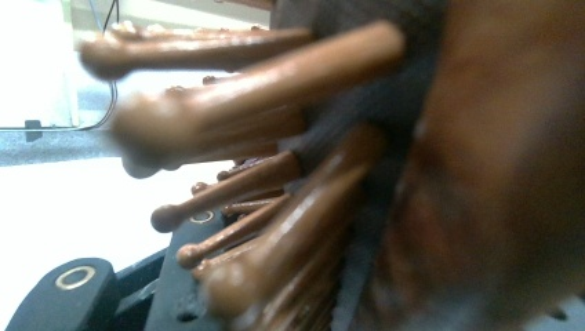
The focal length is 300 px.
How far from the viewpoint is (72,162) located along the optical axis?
278mm

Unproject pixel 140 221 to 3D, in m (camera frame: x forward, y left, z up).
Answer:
(0.243, 0.124, -0.045)

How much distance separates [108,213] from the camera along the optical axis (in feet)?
0.796

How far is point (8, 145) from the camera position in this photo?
1041 mm

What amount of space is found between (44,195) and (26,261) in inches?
2.87

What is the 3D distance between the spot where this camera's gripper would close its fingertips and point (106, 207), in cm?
21.5

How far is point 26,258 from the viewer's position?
0.620ft

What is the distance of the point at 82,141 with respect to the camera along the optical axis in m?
1.172

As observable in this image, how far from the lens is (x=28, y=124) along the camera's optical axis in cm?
115.2

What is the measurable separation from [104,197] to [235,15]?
1.200 metres

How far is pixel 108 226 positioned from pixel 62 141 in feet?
3.883

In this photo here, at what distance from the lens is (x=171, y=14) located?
3.750 feet

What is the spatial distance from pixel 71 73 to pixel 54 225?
4.045 feet

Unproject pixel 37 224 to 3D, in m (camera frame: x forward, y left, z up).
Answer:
(0.217, 0.186, -0.043)

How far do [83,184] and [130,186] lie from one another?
0.122ft

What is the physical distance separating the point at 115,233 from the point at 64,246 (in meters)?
0.031

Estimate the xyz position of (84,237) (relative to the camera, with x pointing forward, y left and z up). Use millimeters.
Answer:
(215, 150, -52)

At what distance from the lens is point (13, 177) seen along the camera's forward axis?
24.6 cm

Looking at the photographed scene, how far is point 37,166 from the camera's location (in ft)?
0.863
